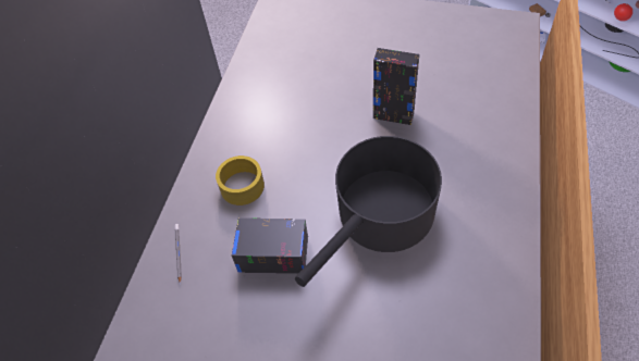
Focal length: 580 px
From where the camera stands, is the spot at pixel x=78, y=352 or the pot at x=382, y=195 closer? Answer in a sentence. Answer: Of the spot at pixel x=78, y=352 and the pot at x=382, y=195, nearest the camera position is the pot at x=382, y=195.
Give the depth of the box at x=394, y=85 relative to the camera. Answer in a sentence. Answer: Seen from the camera, the box at x=394, y=85 lies at a depth of 121.0 centimetres.
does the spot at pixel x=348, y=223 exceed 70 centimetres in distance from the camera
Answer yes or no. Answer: yes
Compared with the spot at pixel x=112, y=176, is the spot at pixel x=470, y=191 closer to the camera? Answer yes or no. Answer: yes
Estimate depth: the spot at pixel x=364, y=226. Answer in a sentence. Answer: The camera is separated from the spot at pixel x=364, y=226 by 106.6 centimetres.
